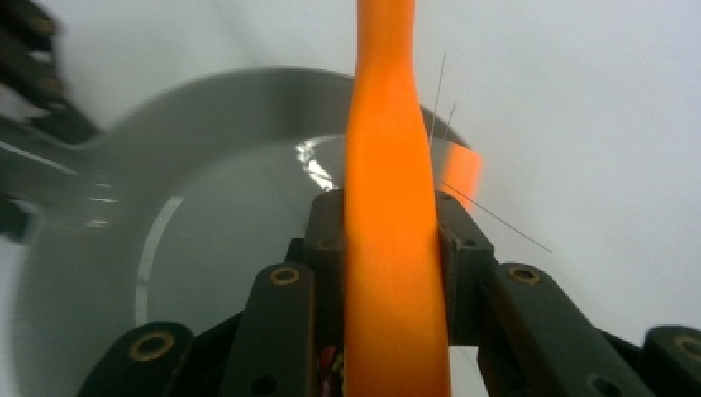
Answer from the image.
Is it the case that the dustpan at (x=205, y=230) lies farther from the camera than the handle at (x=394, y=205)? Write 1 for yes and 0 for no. 1
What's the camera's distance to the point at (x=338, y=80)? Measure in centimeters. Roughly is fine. 17 centimeters
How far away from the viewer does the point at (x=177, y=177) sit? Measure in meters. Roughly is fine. 0.18 meters
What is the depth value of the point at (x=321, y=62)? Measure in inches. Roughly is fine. 8 inches
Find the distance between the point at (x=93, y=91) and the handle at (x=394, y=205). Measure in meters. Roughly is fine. 0.21 meters
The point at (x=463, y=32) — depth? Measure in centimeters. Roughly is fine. 21 centimeters
